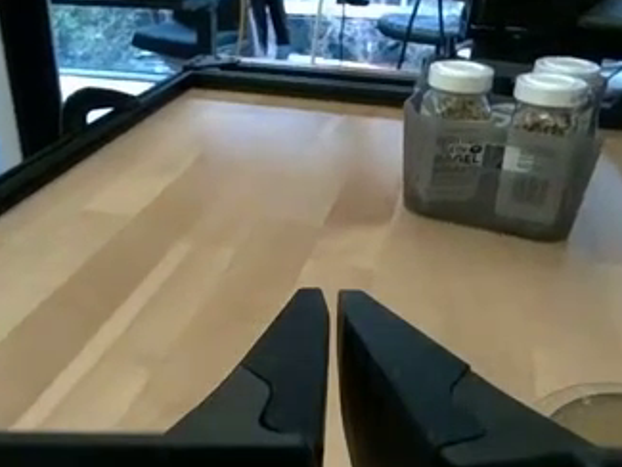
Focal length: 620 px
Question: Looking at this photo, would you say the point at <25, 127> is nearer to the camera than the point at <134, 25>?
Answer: Yes.

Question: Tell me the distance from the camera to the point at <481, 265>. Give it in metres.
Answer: 0.430

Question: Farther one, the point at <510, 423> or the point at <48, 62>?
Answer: point at <48, 62>

